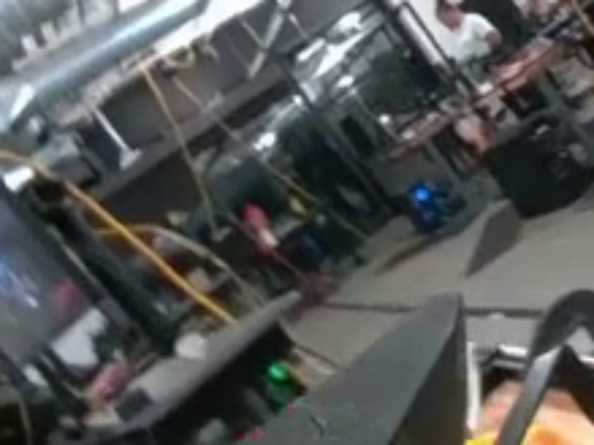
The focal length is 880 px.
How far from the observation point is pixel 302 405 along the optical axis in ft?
0.253

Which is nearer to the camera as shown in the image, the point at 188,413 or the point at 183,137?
the point at 188,413

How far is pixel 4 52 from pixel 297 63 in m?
1.590

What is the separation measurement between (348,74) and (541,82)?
4.363 ft

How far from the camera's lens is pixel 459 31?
529.7 cm

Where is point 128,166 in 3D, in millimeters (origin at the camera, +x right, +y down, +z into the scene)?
(-947, -340, 5603)

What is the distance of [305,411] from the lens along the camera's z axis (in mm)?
76

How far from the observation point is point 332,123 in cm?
559.2

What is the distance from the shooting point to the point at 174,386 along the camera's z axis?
3.990 feet

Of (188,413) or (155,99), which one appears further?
(155,99)

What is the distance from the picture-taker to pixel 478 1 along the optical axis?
5.130 metres

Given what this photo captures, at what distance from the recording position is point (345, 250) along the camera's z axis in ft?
18.455

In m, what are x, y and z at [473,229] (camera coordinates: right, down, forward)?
(1.120, 0.046, 5.509)

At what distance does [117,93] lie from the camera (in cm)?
565.6

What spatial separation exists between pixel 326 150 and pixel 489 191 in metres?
1.055

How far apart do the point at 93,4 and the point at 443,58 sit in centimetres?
201.2

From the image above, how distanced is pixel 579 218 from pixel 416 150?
1358mm

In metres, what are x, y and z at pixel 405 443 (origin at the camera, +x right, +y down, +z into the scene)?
(0.009, 0.018, 0.073)

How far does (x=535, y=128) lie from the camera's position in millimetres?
4711

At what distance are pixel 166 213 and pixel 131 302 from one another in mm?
4218
